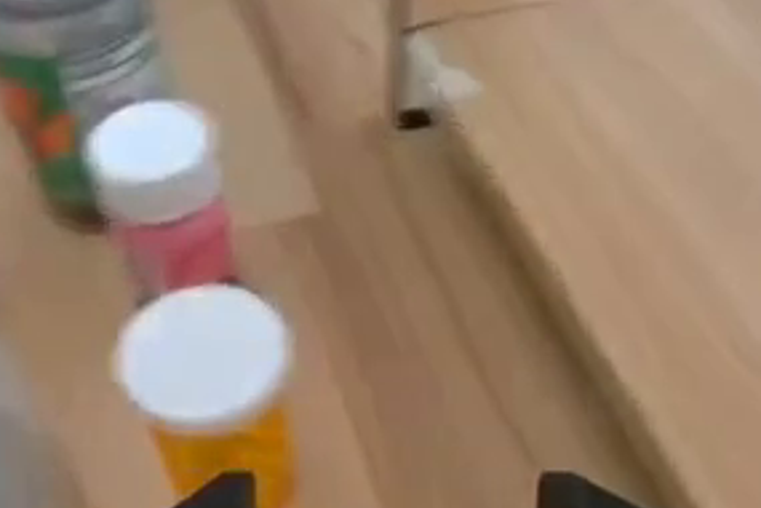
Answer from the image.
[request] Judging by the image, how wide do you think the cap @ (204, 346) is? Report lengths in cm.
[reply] I'd estimate 4.5cm.
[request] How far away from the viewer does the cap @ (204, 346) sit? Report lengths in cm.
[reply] Estimated at 22.7cm.
